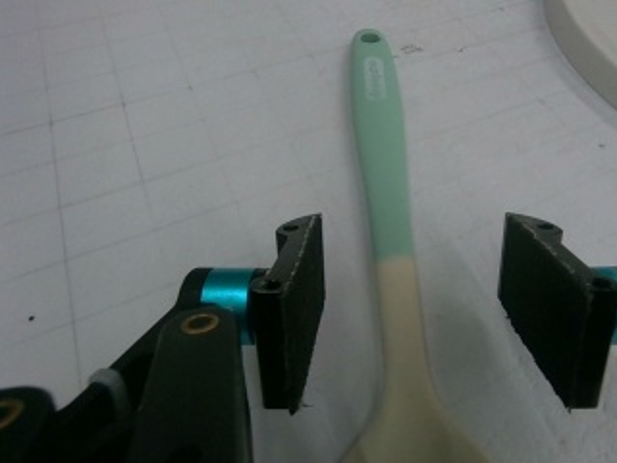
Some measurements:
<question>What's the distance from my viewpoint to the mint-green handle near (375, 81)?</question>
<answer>Around 153 mm.</answer>
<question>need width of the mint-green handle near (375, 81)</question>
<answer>Around 15 mm.</answer>
